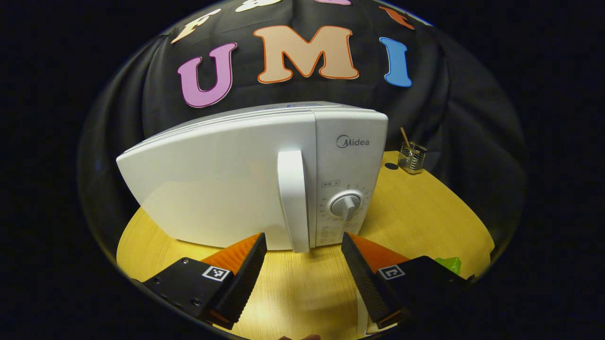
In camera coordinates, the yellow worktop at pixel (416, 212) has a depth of 0.288 m.
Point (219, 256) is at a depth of 0.087 m.
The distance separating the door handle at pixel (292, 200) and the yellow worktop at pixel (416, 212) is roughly 0.352 m.
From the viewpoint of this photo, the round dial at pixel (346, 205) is 0.156 m away.
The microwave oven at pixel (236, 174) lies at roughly 0.141 m from the camera.
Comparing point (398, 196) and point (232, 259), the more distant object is point (398, 196).
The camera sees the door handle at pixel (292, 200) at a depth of 0.120 m.
